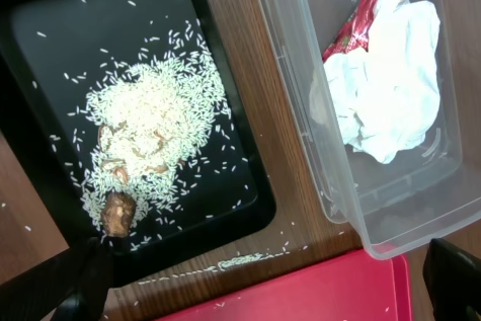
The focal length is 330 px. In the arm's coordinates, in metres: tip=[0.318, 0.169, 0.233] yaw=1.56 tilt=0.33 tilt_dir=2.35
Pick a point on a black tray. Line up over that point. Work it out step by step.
Black tray: pixel (22, 3)
Where the gripper would land: (208, 120)
Error right in the image ≈ -0.147 m
Error up in the image ≈ 0.101 m
Image right, in the arm's axes = (cos(yaw), sin(yaw)) = (cos(1.56), sin(1.56)) = (0.011, 1.000)
Image up, in the arm's axes = (-sin(yaw), cos(yaw)) = (-1.000, 0.011)
Move = error right × image right + error up × image up = -0.147 × (0.011, 1.000) + 0.101 × (-1.000, 0.011) = (-0.103, -0.146) m
Goal = tip + move = (0.318, 0.169) + (-0.103, -0.146) = (0.215, 0.023) m
Length of the move = √((-0.103)² + (-0.146)²) = 0.179 m
Lined up before moving (within 0.02 m)? 0.179 ≥ 0.02, so no
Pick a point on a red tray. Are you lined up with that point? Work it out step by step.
Red tray: pixel (351, 289)
Where the gripper would land: (208, 120)
Error right in the image ≈ 0.176 m
Error up in the image ≈ -0.225 m
Image right, in the arm's axes = (cos(yaw), sin(yaw)) = (cos(1.56), sin(1.56)) = (0.011, 1.000)
Image up, in the arm's axes = (-sin(yaw), cos(yaw)) = (-1.000, 0.011)
Move = error right × image right + error up × image up = 0.176 × (0.011, 1.000) + (-0.225) × (-1.000, 0.011) = (0.227, 0.174) m
Goal = tip + move = (0.318, 0.169) + (0.227, 0.174) = (0.545, 0.343) m
Length of the move = √(0.227² + 0.174²) = 0.286 m
Lined up (within 0.02 m)? 0.286 ≥ 0.02, so no
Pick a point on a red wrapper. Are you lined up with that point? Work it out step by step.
Red wrapper: pixel (351, 38)
Where the gripper would land: (208, 120)
Error right in the image ≈ 0.136 m
Error up in the image ≈ 0.079 m
Image right, in the arm's axes = (cos(yaw), sin(yaw)) = (cos(1.56), sin(1.56)) = (0.011, 1.000)
Image up, in the arm's axes = (-sin(yaw), cos(yaw)) = (-1.000, 0.011)
Move = error right × image right + error up × image up = 0.136 × (0.011, 1.000) + 0.079 × (-1.000, 0.011) = (-0.078, 0.137) m
Goal = tip + move = (0.318, 0.169) + (-0.078, 0.137) = (0.240, 0.306) m
Length of the move = √((-0.078)² + 0.137²) = 0.158 m
Lined up (within 0.02 m)? 0.158 ≥ 0.02, so no
